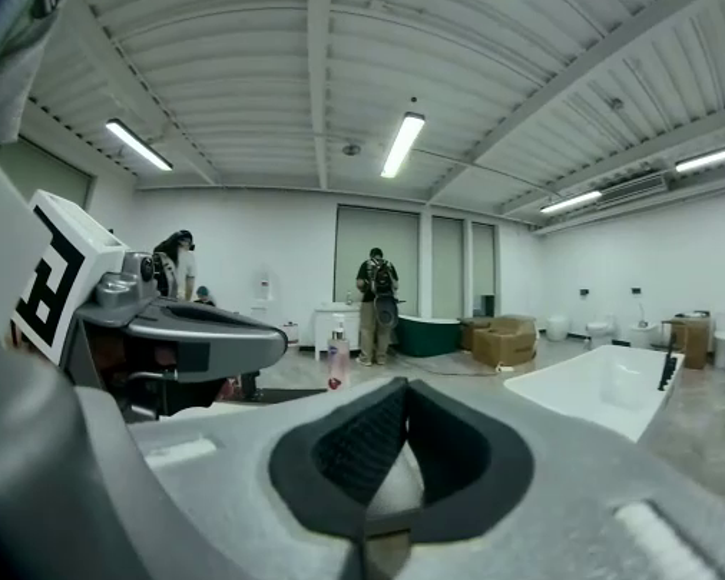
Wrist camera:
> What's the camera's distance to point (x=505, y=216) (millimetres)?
Point (x=505, y=216) sits about 3960 millimetres away.
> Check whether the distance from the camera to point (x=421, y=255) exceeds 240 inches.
Nope.
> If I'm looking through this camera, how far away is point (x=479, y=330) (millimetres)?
I'd estimate 3079 millimetres.
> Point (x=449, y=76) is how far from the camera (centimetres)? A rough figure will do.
About 125 centimetres.
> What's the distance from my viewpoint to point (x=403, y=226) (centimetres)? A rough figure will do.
About 401 centimetres.
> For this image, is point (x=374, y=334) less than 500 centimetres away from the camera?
Yep.
